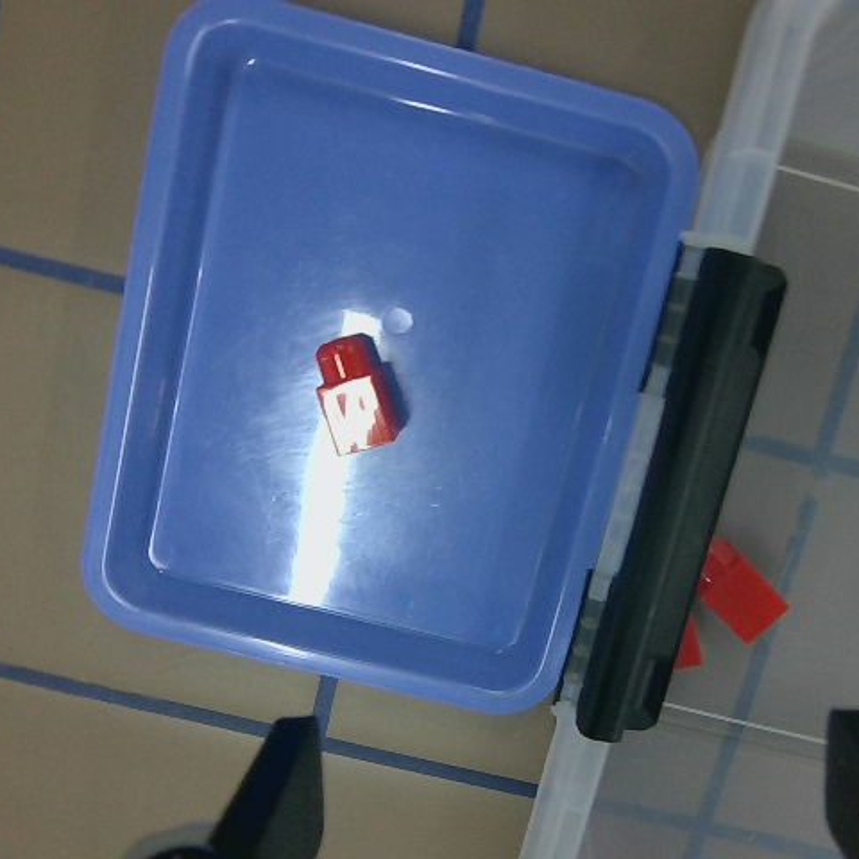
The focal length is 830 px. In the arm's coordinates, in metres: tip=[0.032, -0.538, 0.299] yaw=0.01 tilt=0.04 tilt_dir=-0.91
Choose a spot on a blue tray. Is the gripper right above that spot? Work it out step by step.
Blue tray: at (215, 215)
Where the gripper would land: (517, 459)
Gap right in the picture ≈ -0.154 m
Gap up in the picture ≈ 0.134 m
Picture right, in the arm's axes = (cos(yaw), sin(yaw)) = (cos(0.01), sin(0.01)) = (1.000, 0.010)
Picture up, in the arm's axes = (-sin(yaw), cos(yaw)) = (-0.010, 1.000)
Move = gap right * picture right + gap up * picture up = -0.154 * (1.000, 0.010) + 0.134 * (-0.010, 1.000) = (-0.155, 0.132) m
Target = tip + move = (0.032, -0.538) + (-0.155, 0.132) = (-0.123, -0.406) m
Length of the move = sqrt((-0.155)^2 + 0.132^2) = 0.204 m
Lined up (within 0.02 m)? 0.204 >= 0.02, so no
